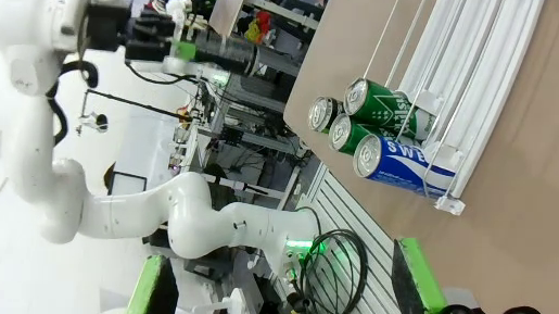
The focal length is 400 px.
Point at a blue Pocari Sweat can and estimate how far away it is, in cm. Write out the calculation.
Position in the image: (384, 161)
Edges: (397, 186), (409, 145)
Size in pixels = sqrt((409 - 397)^2 + (186 - 145)^2) = 43 px
Physical size: about 5.0 cm
Depth = focal length * physical size / size in pixels = 400 * 5.0 / 43 = 46.5 cm
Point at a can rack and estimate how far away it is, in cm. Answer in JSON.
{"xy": [459, 76], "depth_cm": 52.7}
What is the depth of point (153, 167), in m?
2.77
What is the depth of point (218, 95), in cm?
263.0
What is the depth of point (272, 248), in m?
1.00
